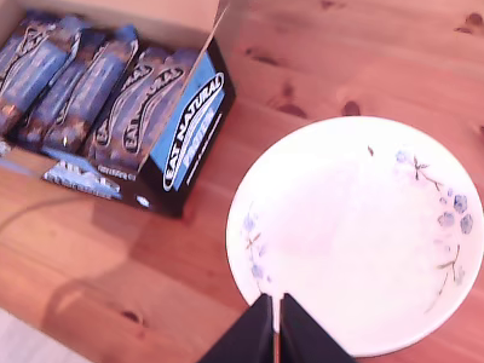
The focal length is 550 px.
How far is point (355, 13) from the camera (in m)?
0.56
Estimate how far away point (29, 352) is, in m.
0.46
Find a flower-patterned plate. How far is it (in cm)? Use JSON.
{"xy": [357, 217], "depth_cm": 44.9}
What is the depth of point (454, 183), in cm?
42.4
